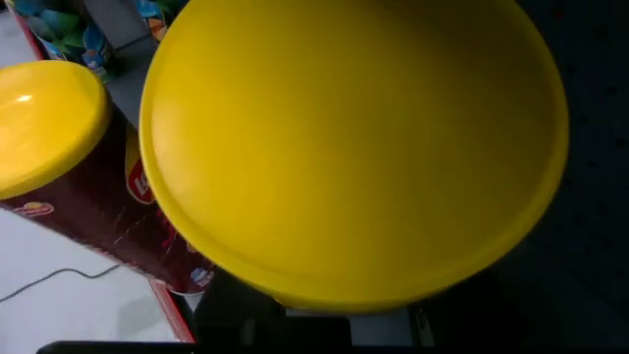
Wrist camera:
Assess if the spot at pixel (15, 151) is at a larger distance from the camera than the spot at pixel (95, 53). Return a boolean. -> false
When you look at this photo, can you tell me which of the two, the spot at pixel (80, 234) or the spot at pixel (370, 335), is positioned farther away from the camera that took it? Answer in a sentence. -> The spot at pixel (370, 335), it's more distant.
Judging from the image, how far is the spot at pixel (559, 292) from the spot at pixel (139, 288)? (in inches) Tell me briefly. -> Roughly 15.6 inches in a straight line.
